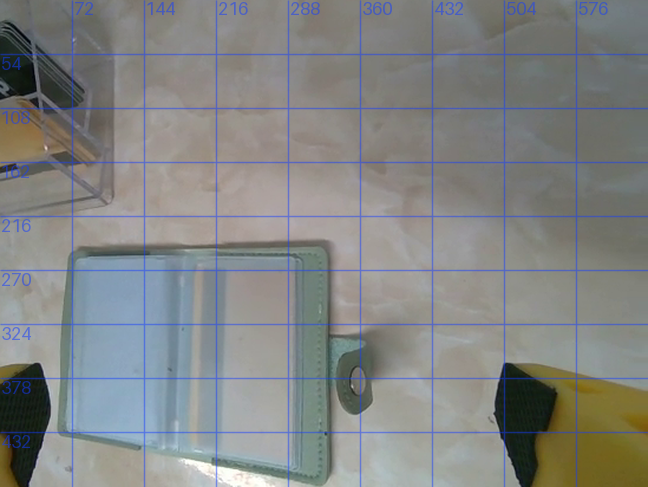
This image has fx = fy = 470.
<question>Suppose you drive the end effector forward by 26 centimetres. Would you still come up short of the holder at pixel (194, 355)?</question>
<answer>no</answer>
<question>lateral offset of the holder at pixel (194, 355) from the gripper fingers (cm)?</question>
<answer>For the holder at pixel (194, 355): 3.8 centimetres left.</answer>
